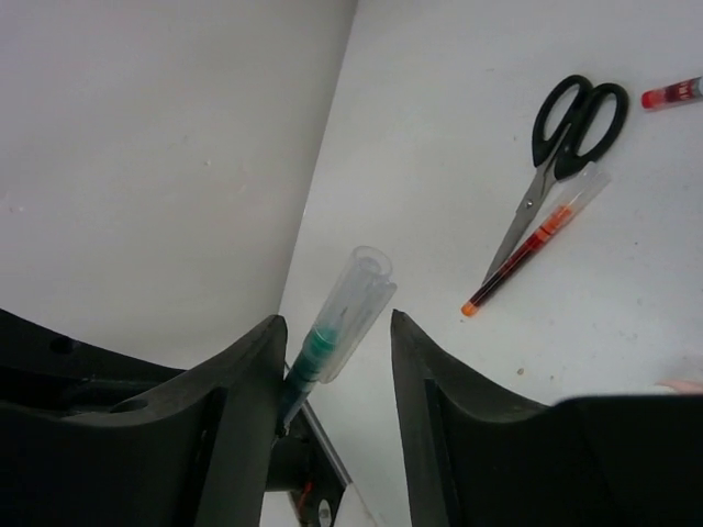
Operator: What is the depth value of the spot at pixel (402,89)? No need to be exact. Don't use digits.
Robot: Fifty centimetres
Operator: what depth is the spot at pixel (199,242) at
No need to be exact. Don't use digits.
Robot: Seventy-three centimetres
Operator: which is deeper the spot at pixel (509,145) or the spot at pixel (23,170)
Robot: The spot at pixel (23,170)
Operator: how far is it the spot at pixel (23,170) to the spot at pixel (509,145)
No need to be exact. Don't use digits.
Robot: Sixty-six centimetres
Operator: Tell me the distance between the spot at pixel (419,342) and the spot at pixel (402,89). No need to be exact. Don't use digits.
Robot: Forty-five centimetres
Operator: Depth reading at the spot at pixel (210,493)? No need to be exact. Don't use digits.
Robot: Seven centimetres
